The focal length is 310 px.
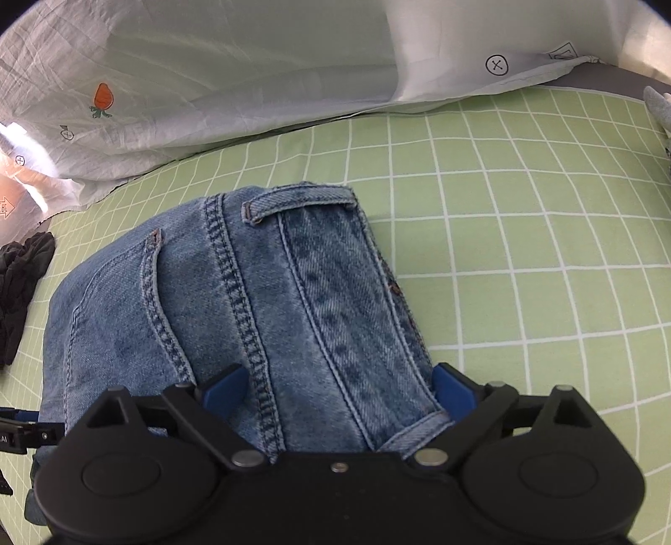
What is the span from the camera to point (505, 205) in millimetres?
198

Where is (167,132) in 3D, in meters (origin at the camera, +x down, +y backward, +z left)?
(-0.192, -0.299, 0.212)

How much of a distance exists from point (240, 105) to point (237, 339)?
10.58 inches

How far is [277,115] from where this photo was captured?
0.284 m

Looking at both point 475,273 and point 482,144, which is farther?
point 482,144

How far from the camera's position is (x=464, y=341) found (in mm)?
162

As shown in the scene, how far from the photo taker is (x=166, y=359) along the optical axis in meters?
0.123

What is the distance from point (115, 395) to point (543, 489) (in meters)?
0.107

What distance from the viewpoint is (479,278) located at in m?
0.177

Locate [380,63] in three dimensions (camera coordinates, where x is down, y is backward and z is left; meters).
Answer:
(-0.214, -0.236, -0.035)

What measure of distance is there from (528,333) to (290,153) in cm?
26.0

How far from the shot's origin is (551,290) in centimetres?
16.0

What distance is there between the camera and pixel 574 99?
22.6 cm

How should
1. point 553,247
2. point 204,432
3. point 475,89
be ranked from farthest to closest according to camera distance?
point 475,89
point 553,247
point 204,432

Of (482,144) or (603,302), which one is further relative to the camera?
(482,144)

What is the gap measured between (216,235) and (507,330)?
162 millimetres

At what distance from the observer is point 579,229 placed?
173mm

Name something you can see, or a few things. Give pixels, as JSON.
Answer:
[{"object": "jeans", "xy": [252, 294]}, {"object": "black garment", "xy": [21, 285]}]
